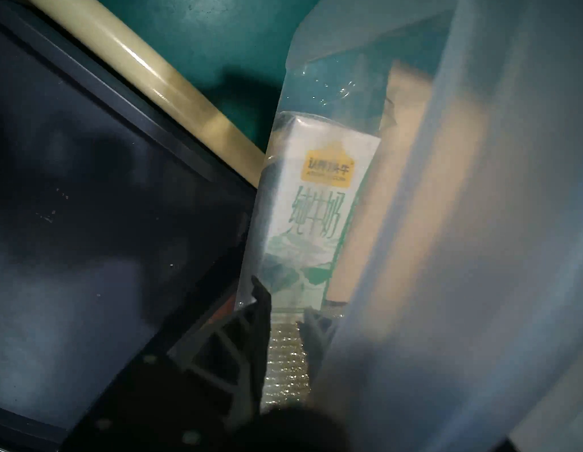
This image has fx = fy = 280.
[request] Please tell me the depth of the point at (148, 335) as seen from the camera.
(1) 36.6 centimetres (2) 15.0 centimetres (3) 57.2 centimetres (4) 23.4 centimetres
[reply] (1)
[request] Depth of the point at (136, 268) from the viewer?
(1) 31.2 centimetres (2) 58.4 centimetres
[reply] (1)
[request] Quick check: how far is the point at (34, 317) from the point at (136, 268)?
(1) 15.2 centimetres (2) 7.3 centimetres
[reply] (1)
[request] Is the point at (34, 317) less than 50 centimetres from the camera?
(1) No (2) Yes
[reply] (2)
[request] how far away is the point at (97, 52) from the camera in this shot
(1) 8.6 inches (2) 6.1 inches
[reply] (2)
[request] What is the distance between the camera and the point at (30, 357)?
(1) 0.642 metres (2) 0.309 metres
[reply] (2)
